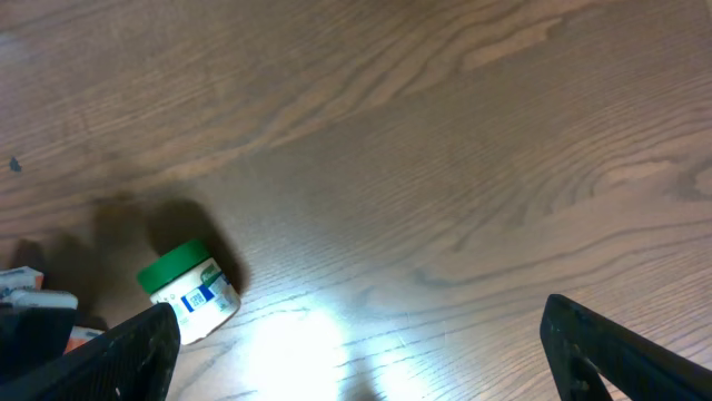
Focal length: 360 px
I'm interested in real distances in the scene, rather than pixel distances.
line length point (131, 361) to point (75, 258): 0.401 m
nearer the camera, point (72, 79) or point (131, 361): point (131, 361)
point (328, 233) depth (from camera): 0.393 m
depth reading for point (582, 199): 0.402 m
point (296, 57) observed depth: 0.380 m
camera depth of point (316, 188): 0.390 m
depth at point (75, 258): 0.385 m
